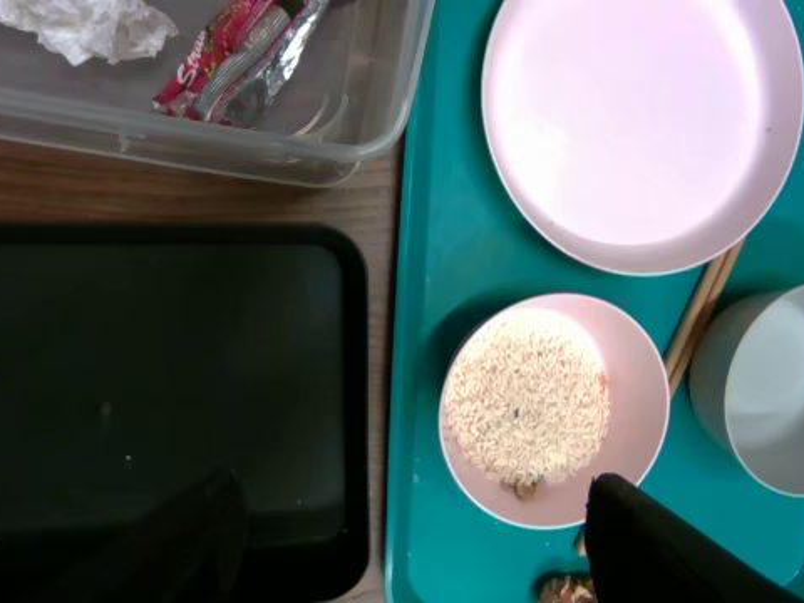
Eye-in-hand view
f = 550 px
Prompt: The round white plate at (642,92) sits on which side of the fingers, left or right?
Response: right

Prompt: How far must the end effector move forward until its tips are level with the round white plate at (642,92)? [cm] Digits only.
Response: 25.8

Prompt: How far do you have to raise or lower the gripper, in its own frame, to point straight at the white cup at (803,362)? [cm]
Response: 11.1 down

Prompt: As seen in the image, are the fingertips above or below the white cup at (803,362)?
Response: below

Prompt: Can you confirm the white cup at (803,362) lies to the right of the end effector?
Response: yes

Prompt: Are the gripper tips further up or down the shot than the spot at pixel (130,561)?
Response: up

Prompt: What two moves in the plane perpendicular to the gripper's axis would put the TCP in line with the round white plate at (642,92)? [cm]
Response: 12.6 right and 4.4 up

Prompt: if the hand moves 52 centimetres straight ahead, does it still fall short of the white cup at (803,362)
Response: no

